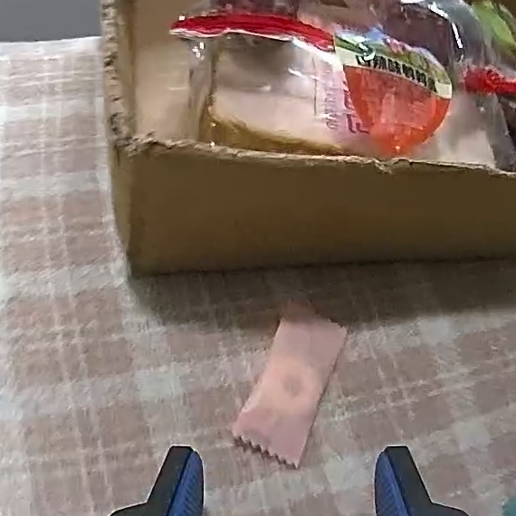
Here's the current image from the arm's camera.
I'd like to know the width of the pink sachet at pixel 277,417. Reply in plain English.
The real-world width of the pink sachet at pixel 277,417 is close to 2.0 centimetres.

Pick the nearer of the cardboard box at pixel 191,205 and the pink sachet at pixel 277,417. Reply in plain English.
Of the pink sachet at pixel 277,417 and the cardboard box at pixel 191,205, the one nearer the lens is the cardboard box.

